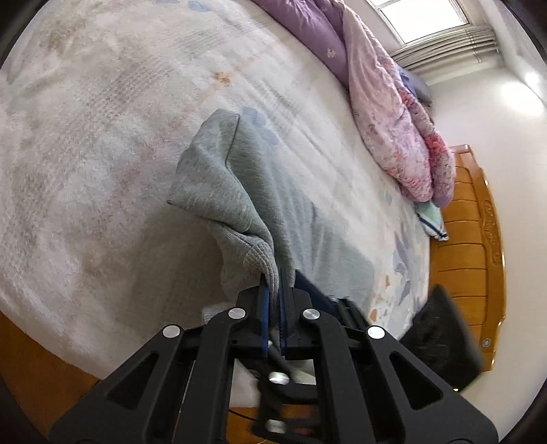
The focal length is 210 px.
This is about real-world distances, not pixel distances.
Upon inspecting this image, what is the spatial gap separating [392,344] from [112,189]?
26.4 centimetres

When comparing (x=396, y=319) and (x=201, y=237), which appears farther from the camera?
(x=396, y=319)

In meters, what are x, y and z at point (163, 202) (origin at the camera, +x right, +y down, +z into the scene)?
(-0.127, -0.024, 0.217)

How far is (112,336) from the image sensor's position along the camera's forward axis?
148mm

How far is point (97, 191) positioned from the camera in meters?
0.167

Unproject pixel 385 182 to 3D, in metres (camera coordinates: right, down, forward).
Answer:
(0.414, -0.150, 0.704)

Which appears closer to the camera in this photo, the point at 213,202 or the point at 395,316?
the point at 213,202

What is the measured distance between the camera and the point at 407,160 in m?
0.673

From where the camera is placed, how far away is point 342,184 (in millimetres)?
472

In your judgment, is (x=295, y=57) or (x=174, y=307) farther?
(x=295, y=57)

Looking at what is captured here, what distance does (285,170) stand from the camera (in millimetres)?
348

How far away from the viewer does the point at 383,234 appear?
608 mm

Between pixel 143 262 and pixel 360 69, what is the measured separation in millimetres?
793

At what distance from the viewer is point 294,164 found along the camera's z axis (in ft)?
1.209

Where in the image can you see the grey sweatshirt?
(239, 191)

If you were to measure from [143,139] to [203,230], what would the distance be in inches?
5.45

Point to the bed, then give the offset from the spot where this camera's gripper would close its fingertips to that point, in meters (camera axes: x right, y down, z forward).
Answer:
(103,137), offset (-0.201, -0.136, 0.040)

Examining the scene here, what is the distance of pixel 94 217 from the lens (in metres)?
0.162

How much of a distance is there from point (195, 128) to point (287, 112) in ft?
0.685
